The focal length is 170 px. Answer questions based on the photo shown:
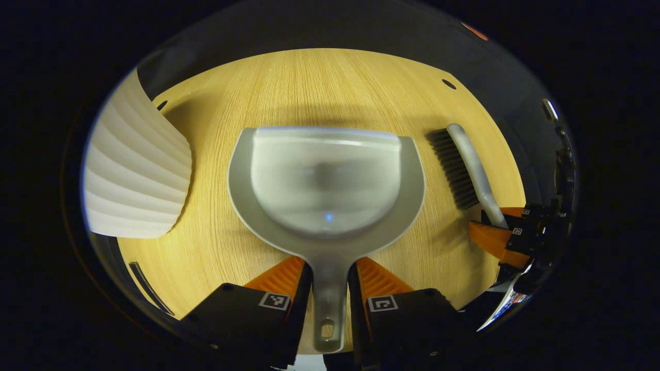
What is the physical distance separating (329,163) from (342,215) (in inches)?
2.40

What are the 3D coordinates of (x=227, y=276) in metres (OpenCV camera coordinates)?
(-0.126, 0.125, 0.147)

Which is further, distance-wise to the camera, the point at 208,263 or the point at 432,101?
the point at 432,101

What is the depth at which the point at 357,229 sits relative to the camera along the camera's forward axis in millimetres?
157

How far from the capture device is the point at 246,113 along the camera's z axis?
196mm

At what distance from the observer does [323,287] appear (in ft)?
0.378

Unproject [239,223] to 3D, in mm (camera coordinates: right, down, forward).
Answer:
(-101, 45, 162)

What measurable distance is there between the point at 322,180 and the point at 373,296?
12.6 cm

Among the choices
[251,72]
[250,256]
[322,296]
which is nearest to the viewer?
[322,296]

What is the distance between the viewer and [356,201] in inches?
6.44

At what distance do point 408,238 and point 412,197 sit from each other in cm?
6.2

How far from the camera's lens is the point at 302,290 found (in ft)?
0.280

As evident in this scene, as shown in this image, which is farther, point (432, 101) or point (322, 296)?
point (432, 101)

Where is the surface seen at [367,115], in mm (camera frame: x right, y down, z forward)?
(55, -118, 208)

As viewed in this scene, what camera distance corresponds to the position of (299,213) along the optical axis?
0.158 m

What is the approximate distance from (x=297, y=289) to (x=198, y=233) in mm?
160

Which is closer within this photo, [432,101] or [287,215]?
[287,215]

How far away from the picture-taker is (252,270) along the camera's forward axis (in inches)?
5.98

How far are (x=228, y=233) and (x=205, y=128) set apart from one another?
181mm

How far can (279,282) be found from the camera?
8.8 centimetres

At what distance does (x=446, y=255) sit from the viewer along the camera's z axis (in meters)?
0.169

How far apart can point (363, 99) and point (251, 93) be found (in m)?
0.182

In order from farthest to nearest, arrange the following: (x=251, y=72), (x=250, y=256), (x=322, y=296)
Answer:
(x=251, y=72) → (x=250, y=256) → (x=322, y=296)
